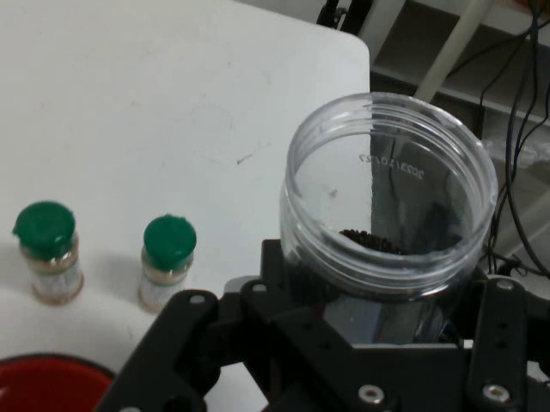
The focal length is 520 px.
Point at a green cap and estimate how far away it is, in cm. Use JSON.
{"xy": [168, 236], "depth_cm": 35.7}
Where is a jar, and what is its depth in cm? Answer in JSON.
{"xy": [45, 225], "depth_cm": 34.1}
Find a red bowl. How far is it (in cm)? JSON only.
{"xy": [37, 382], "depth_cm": 34.0}
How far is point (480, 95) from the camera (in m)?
1.193
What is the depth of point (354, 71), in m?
0.662
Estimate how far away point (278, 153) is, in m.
0.557
